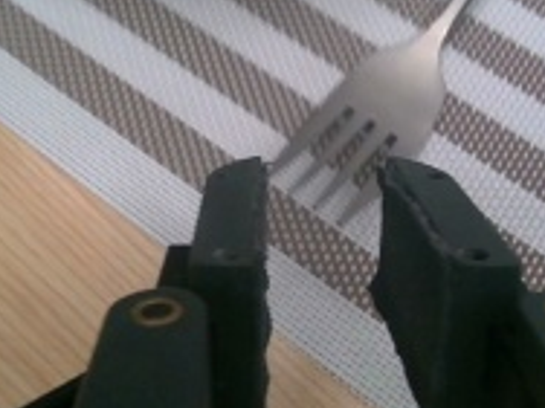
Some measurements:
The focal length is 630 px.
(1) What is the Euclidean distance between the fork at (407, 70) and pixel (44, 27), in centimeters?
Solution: 9.1 cm
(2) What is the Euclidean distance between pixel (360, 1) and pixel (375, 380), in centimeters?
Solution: 9.4 cm
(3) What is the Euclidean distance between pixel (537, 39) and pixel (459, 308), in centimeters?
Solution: 11.1 cm
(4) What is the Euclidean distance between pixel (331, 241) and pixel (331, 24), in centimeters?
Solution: 5.7 cm
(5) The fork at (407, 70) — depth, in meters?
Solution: 0.154 m
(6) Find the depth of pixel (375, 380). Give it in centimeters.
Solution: 13.2 cm
